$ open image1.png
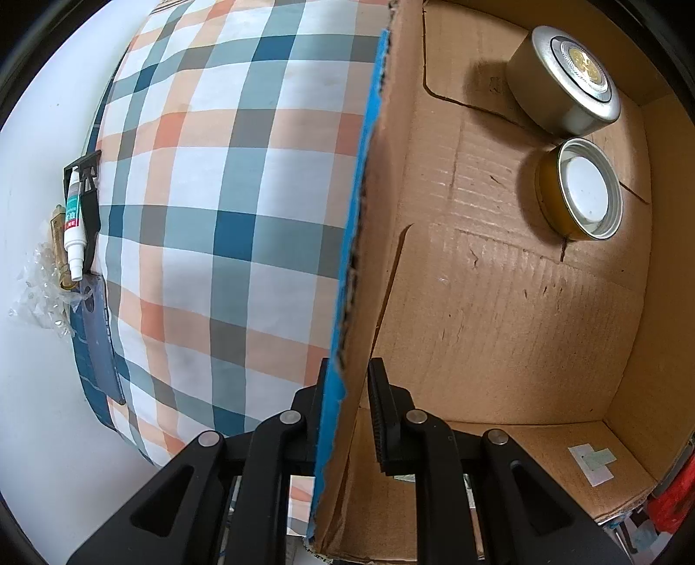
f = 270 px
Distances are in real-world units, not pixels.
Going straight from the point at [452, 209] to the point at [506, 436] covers 121 mm.
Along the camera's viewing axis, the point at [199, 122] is 139 mm out.
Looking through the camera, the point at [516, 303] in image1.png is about 144 mm away.
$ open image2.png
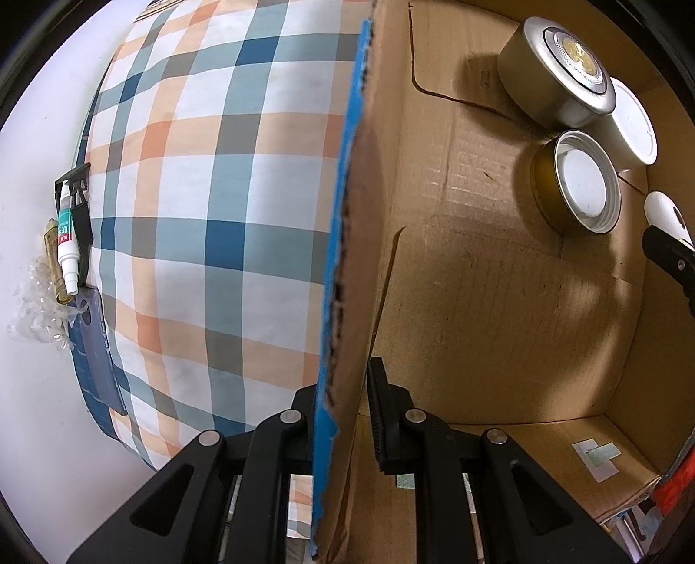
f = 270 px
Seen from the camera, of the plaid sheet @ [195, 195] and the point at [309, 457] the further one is the plaid sheet @ [195, 195].
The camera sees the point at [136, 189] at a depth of 144 mm.
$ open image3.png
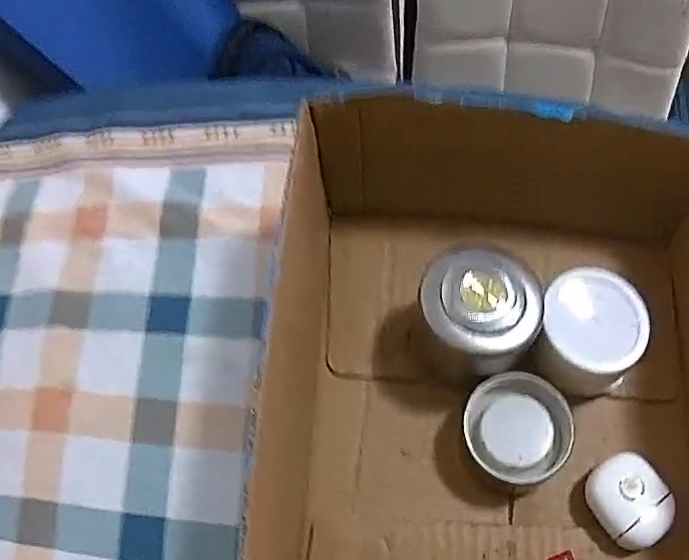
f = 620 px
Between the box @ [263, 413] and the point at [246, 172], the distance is 242 mm.
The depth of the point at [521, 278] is 337 mm.
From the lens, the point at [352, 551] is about 315 mm away.
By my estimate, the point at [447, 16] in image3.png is 785 mm from the camera.
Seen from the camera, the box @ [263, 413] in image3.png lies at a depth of 255 mm.
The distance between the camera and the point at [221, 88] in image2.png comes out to 127 mm.
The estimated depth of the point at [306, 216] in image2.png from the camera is 144 mm.
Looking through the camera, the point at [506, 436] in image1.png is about 62 mm away.
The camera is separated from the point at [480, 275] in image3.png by 338 mm.
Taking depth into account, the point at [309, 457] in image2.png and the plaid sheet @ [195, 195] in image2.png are 161 mm apart.
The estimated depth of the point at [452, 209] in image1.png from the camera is 140 mm.
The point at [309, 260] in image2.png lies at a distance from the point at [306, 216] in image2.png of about 25 mm.
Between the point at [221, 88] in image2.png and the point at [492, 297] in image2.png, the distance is 225 mm.
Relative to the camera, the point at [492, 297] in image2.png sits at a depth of 143 mm.
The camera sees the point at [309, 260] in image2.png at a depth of 148 mm.
